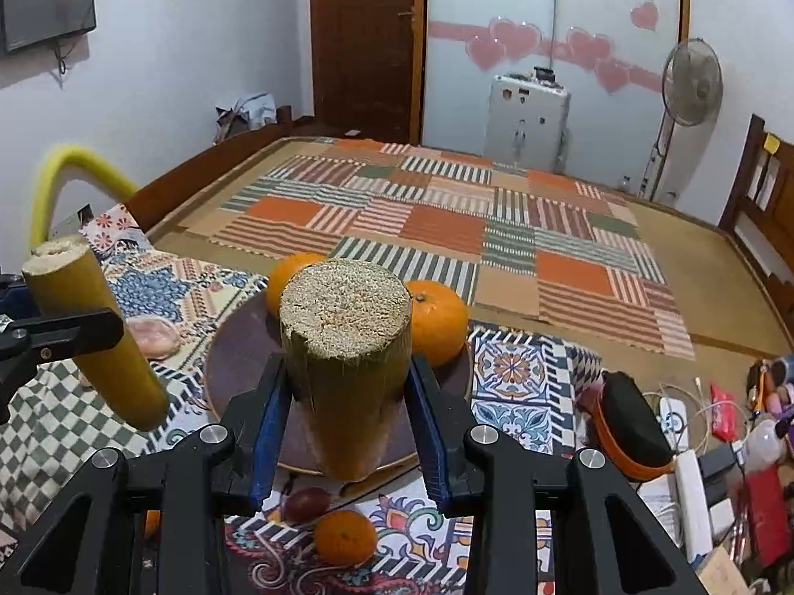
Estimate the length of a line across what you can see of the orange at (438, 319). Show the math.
Real span ≈ 5.7 cm
Endpoints: (435, 282), (443, 363)
Span in the image = √((443 − 435)² + (363 − 282)²) = 81 px
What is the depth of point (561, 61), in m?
1.440
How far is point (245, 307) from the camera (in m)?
0.307
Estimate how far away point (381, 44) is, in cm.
225.3
